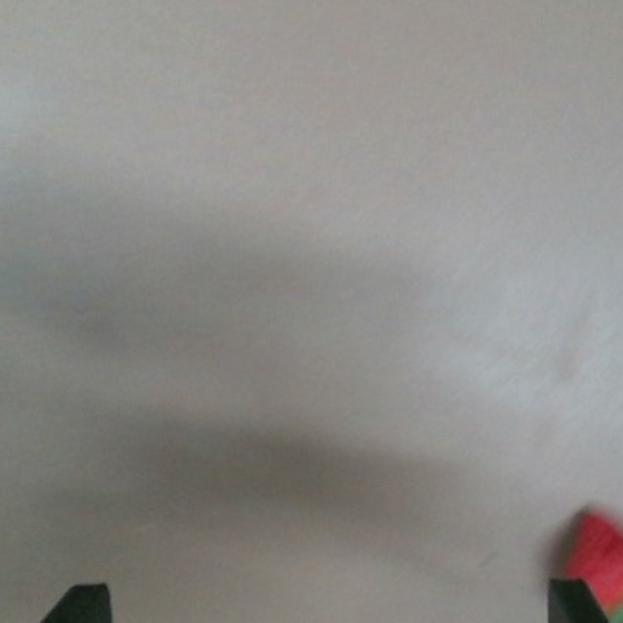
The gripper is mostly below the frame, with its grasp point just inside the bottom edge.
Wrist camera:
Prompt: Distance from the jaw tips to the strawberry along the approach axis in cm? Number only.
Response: 5.9

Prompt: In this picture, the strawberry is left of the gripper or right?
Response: right

